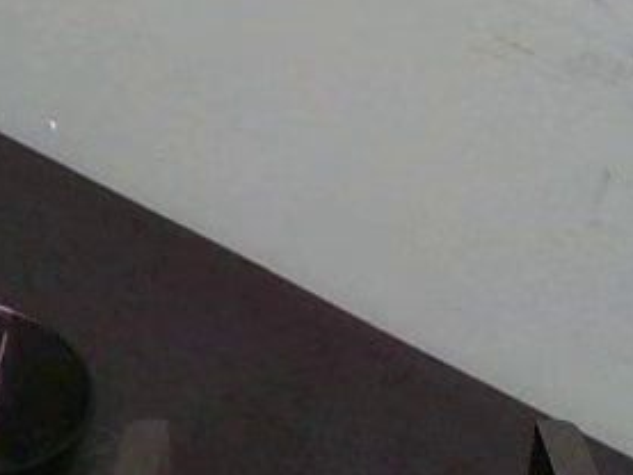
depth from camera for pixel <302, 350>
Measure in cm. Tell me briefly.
It's 40.0 cm away.
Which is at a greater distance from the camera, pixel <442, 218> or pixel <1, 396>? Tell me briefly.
I'd go with pixel <442, 218>.
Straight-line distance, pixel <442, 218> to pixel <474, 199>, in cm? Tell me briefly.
Best guess: 1.7 cm.
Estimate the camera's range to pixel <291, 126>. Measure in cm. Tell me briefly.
About 41.1 cm from the camera.
